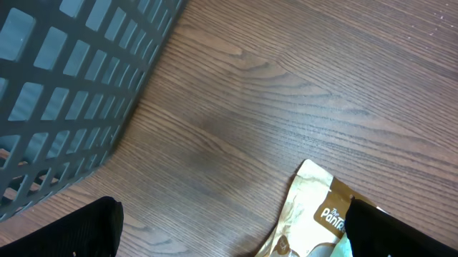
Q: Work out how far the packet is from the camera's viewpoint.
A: Depth: 11.7 inches.
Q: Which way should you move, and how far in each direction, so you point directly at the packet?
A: 4.0 inches right and 6.9 inches down to line up with the packet.
